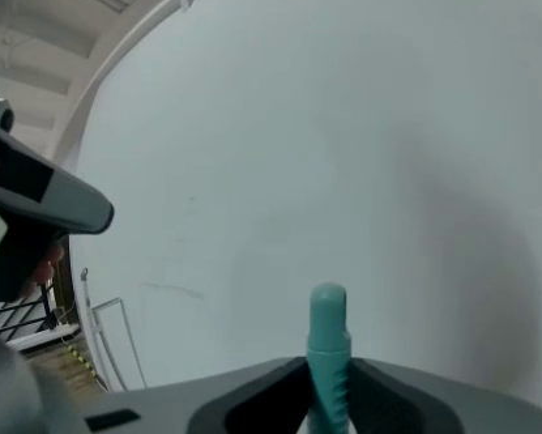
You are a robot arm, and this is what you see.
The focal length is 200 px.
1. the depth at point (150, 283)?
about 501 millimetres
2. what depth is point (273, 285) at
about 313 millimetres
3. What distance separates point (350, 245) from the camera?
about 257 millimetres
